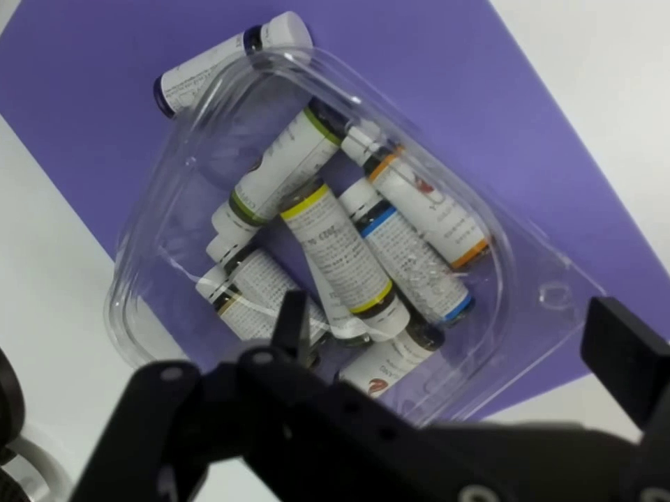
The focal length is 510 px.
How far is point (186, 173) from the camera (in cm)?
20.5
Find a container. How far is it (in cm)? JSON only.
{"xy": [529, 286], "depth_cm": 18.0}
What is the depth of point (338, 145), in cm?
23.3
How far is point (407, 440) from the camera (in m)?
0.08
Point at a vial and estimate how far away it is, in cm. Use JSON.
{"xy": [315, 217], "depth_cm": 21.6}
